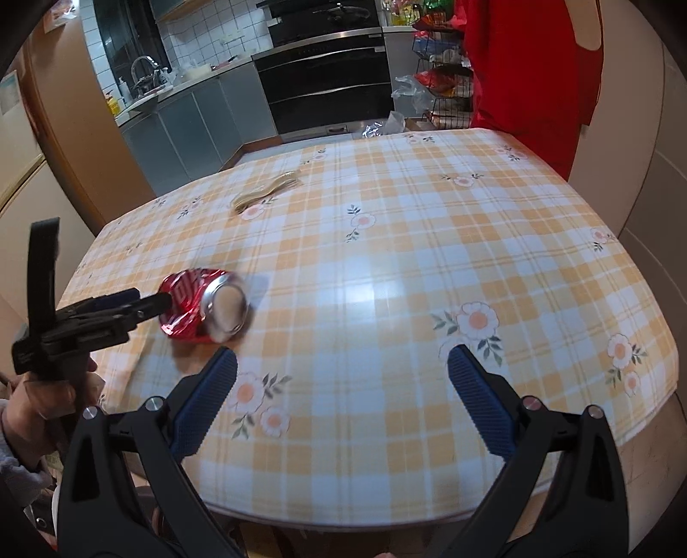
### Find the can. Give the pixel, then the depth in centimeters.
(206, 309), 20.5 centimeters

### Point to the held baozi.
I can't spot any held baozi.

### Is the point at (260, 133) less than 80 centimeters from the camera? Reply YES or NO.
NO

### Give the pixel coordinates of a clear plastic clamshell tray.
The camera can't see the clear plastic clamshell tray from here.

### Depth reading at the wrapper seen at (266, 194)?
40.0 centimeters

